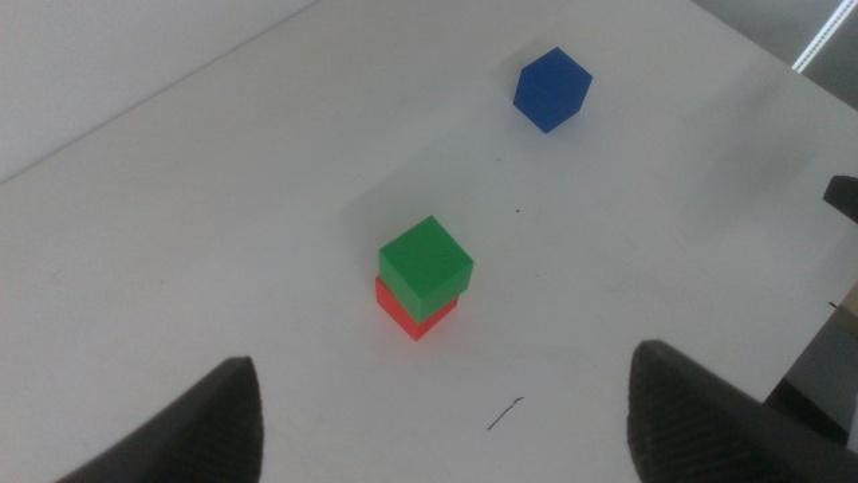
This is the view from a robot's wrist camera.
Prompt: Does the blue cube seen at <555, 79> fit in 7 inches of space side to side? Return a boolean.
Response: True

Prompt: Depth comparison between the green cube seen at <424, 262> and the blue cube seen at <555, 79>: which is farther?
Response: The blue cube.

